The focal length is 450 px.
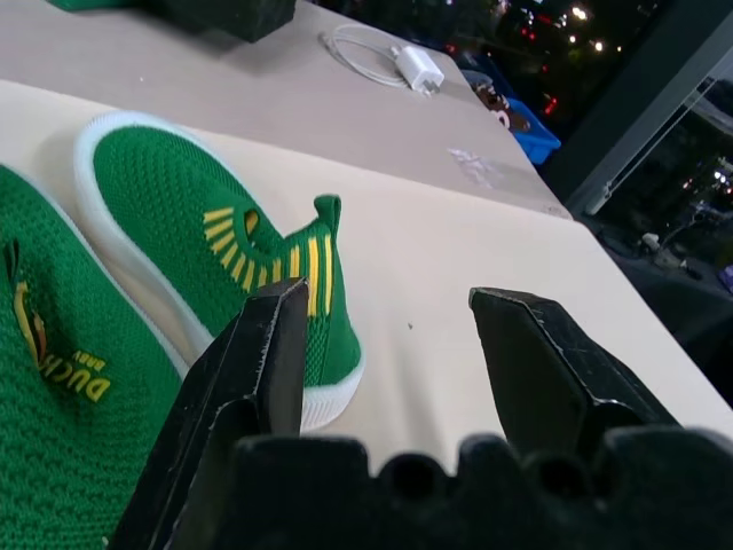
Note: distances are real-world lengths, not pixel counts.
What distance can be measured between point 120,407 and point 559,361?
0.118m

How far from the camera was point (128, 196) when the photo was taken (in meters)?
0.177

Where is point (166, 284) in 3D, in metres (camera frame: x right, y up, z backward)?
(-0.072, -0.004, -0.168)

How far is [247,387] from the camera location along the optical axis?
2.52 inches

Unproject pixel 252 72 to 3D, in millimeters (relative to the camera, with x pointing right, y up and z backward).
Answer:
(-90, 169, -375)

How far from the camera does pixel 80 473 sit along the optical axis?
4.27 inches

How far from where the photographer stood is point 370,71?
0.491 m

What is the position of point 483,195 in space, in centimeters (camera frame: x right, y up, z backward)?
(11.3, 7.3, -41.3)

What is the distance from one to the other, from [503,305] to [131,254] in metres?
0.140

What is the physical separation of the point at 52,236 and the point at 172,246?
39 mm

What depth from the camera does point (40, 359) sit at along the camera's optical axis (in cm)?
12.0

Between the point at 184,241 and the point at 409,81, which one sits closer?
the point at 184,241

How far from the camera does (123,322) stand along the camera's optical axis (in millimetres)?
150

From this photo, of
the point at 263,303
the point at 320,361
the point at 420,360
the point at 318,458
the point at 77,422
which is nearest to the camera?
the point at 318,458

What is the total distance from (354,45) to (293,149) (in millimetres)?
313

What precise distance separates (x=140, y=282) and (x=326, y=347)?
0.248ft

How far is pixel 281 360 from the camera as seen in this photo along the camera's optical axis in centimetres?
7.3

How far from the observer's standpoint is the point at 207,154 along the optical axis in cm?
21.1

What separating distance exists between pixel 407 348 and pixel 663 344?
0.235 metres

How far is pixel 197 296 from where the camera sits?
0.542 ft

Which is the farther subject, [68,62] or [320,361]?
[68,62]

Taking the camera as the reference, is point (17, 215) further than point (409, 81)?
No

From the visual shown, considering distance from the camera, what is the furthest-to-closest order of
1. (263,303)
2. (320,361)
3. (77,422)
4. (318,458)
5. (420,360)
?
(420,360), (320,361), (77,422), (263,303), (318,458)
